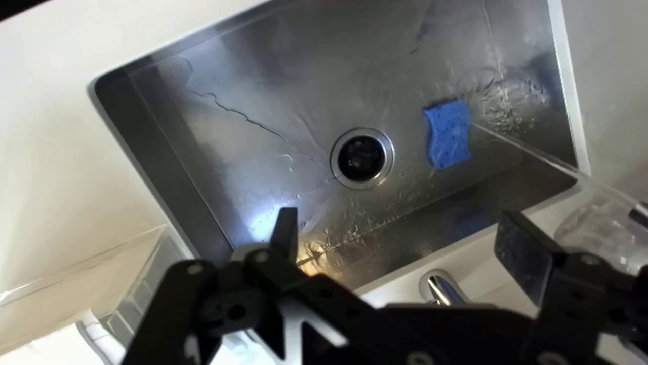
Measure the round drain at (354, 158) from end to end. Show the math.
True span ≈ 11.5 cm
Edges: (330, 158), (393, 158)
Span in pixels = 393 - 330 = 63 px
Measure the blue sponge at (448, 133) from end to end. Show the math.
True span ≈ 11.1 cm
Edges: (445, 104), (453, 165)
Span in pixels = √((453 - 445)² + (165 - 104)²) = 62 px
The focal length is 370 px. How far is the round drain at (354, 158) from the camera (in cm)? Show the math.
Distance from the camera = focal length × true span / span in pixels = 370 × 11.5 / 63 = 67.5 cm
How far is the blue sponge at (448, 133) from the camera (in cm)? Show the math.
Distance from the camera = focal length × true span / span in pixels = 370 × 11.1 / 62 = 66.2 cm
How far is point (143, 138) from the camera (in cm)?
53.3
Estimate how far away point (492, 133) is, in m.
0.684
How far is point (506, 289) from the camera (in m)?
0.570
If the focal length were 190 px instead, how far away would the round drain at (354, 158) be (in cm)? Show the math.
Distance from the camera = focal length × true span / span in pixels = 190 × 11.5 / 63 = 34.7 cm
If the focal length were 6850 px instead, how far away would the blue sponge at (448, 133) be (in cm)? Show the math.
Distance from the camera = focal length × true span / span in pixels = 6850 × 11.1 / 62 = 1226.4 cm
